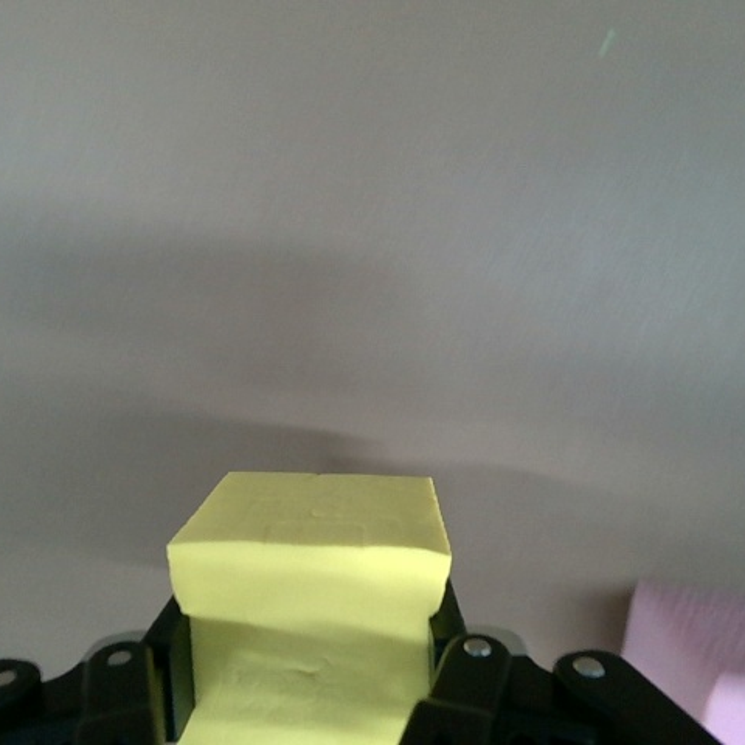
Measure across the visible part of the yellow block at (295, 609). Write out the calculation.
True span ≈ 5.5 cm
Endpoints: (182, 609), (436, 609)
Span in the image = 436 - 182 = 254 px
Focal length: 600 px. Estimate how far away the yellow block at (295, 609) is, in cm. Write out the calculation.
Distance = focal length × true span / span in the image = 600 × 5.5 / 254 = 13.0 cm
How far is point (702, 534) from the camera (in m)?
0.233
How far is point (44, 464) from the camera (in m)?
0.236
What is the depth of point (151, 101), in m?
0.212
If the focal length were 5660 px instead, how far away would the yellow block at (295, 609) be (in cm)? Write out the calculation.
Distance = focal length × true span / span in the image = 5660 × 5.5 / 254 = 122.6 cm
